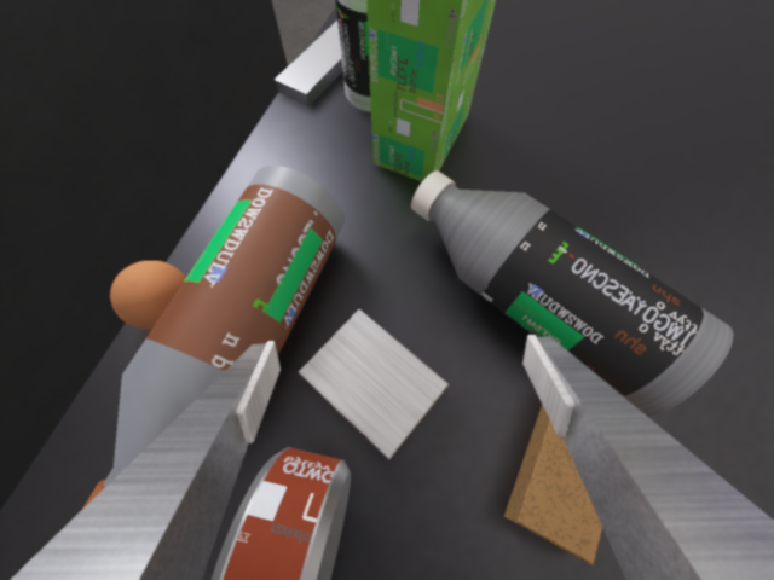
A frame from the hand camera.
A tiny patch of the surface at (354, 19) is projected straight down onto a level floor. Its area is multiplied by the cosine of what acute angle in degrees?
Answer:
90 degrees
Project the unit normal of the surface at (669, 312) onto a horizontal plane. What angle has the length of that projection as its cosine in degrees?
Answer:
86 degrees
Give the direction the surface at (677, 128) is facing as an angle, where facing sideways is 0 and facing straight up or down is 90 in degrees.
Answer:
90 degrees
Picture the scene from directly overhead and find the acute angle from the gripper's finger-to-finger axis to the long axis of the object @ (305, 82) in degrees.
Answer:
58 degrees
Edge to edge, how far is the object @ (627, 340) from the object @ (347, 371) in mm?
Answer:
55 mm
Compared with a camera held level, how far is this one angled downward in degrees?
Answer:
66 degrees
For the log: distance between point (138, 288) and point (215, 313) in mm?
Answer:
65 mm
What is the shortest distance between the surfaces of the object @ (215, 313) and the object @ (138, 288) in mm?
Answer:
7 mm
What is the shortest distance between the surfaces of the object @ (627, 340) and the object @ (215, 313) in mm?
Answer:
44 mm
